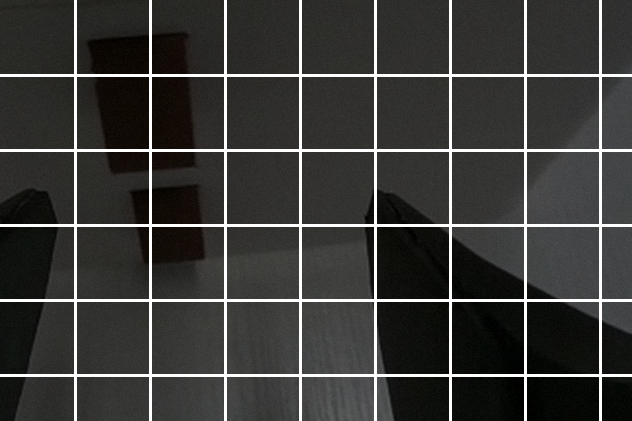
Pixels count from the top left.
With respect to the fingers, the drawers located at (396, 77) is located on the right.
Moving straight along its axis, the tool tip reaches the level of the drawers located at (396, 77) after 4.6 cm.
